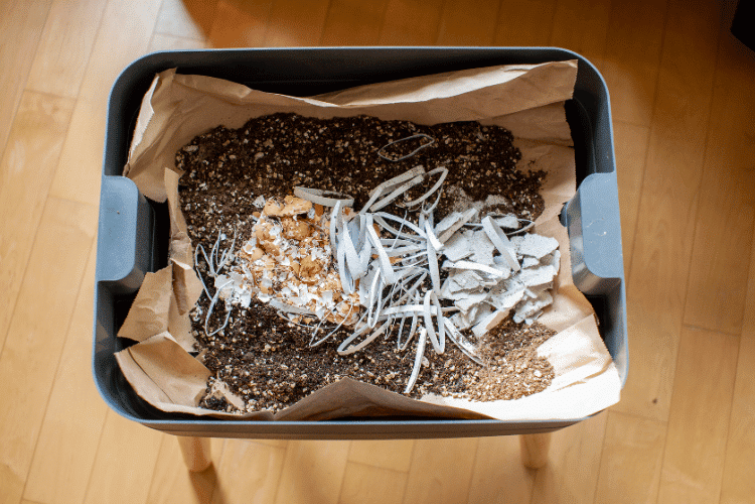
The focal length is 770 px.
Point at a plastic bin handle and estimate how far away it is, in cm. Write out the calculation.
Location: (596, 234)
Endpoints: (595, 173), (596, 292)
Size in pixels = sqrt((596 - 595)^2 + (292 - 173)^2) = 119 px
Physical size: about 11.8 cm
Depth = focal length * physical size / size in pixels = 770 * 11.8 / 119 = 76.4 cm
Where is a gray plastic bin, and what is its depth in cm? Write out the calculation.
Location: (314, 76)
Endpoints: (101, 241), (616, 184)
Size in pixels = sqrt((616 - 101)^2 + (241 - 184)^2) = 518 px
Physical size: about 53.3 cm
Depth = focal length * physical size / size in pixels = 770 * 53.3 / 518 = 79.2 cm
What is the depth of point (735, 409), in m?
1.015
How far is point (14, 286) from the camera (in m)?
1.040
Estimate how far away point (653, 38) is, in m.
1.087
